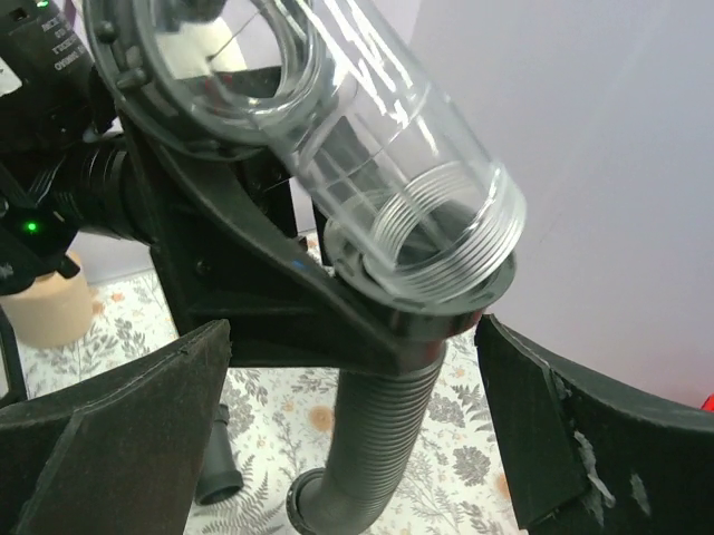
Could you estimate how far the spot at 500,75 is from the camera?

about 70 cm

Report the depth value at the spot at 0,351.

about 61 cm

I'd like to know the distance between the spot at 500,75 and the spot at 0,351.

about 86 cm

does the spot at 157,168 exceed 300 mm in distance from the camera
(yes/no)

no

